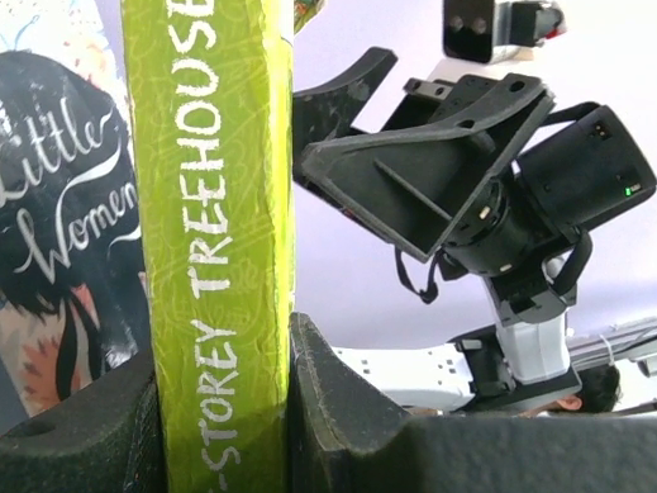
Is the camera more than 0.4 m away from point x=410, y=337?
yes
